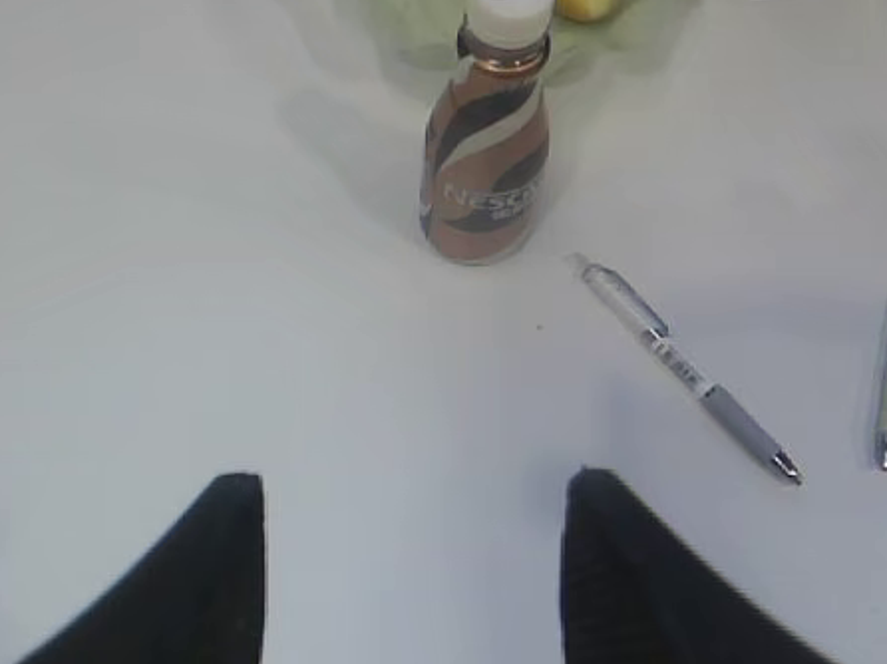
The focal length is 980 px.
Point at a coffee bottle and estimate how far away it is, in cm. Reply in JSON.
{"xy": [488, 122], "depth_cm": 40.2}
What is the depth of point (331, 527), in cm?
42.7
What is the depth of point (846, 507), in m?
0.435
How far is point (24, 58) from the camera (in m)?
0.552
